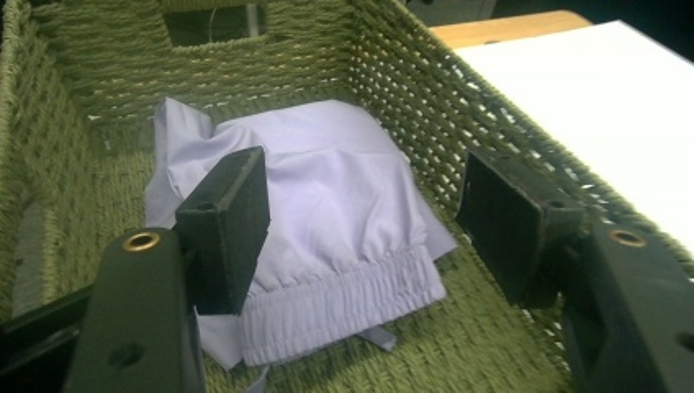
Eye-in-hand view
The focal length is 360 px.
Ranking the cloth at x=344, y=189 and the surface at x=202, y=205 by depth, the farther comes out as the cloth at x=344, y=189.
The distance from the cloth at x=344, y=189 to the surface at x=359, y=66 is 16 cm.
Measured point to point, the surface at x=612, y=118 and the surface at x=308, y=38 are 38 cm apart.
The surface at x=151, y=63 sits 29 cm from the camera.
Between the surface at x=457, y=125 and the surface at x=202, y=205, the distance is 21 cm.
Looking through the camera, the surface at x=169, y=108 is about 24 cm away.
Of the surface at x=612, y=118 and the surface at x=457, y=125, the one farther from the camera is the surface at x=612, y=118.
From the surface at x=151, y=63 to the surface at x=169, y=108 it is 8 cm.
